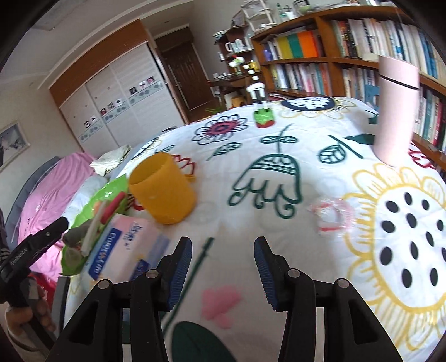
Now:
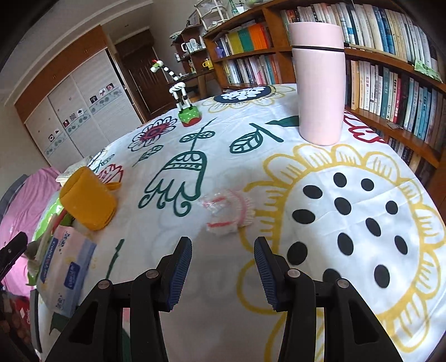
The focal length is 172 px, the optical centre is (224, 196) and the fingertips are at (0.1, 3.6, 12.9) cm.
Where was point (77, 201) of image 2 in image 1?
[156, 191]
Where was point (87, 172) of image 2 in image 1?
[172, 160]
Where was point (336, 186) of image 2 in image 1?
[406, 204]
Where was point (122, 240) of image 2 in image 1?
[210, 238]
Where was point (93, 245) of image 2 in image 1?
[166, 241]
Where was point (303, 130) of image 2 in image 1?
[378, 150]
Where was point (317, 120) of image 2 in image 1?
[391, 143]
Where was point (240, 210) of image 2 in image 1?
[345, 217]
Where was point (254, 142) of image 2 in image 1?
[339, 155]
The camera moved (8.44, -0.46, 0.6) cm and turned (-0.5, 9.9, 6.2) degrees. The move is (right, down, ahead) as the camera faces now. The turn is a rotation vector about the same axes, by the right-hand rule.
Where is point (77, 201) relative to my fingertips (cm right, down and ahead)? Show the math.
Same point in image 1: (156, 191)
Lens distortion: too large to triangulate
Depth ≈ 16.2 cm
Right of the camera ≈ -19.1 cm
Down from the camera ≈ 0.7 cm
Offset = (right, down, depth) − fingertips = (-19.1, 0.7, 16.2) − (0.1, 3.6, 12.9) = (-19.2, -2.9, 3.3) cm
Is that point where the fingertips would close? no
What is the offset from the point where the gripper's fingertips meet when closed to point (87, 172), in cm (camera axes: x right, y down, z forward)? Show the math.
Same point in image 1: (172, 160)
Lens distortion: too large to triangulate
Depth ≈ 17.7 cm
Right of the camera ≈ -18.4 cm
Down from the camera ≈ -3.2 cm
Offset = (right, down, depth) − fingertips = (-18.4, -3.2, 17.7) − (0.1, 3.6, 12.9) = (-18.5, -6.8, 4.8) cm
Is that point where the fingertips would close? no
